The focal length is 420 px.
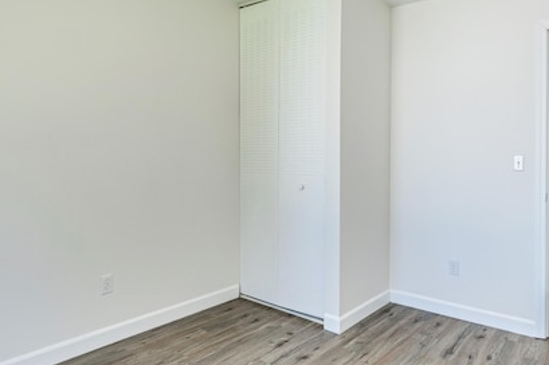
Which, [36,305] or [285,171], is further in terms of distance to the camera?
[285,171]

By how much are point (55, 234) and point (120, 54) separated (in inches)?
46.3

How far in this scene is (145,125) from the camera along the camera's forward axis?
2.98m

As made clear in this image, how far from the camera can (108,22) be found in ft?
9.07

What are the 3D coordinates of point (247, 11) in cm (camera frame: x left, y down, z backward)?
(21, -141, -347)

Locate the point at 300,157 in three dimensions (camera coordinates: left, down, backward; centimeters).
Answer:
(-20, -19, -318)

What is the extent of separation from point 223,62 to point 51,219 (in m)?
1.70

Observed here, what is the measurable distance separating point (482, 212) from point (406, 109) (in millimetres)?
1001

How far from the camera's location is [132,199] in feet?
9.64

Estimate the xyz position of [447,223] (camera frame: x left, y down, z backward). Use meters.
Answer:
(-1.34, 0.31, -3.12)

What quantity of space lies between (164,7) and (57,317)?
2.11 meters

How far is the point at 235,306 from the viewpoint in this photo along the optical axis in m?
3.52

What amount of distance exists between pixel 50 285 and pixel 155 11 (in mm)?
1865

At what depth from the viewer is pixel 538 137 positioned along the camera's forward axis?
103 inches

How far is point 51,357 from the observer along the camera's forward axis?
8.60 ft

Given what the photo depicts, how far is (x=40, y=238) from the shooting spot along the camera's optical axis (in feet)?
8.41

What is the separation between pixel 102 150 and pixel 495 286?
9.26 feet

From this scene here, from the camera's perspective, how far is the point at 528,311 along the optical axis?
9.04 feet

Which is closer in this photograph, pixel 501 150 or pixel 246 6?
pixel 501 150

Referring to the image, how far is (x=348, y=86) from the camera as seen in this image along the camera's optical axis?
291 centimetres
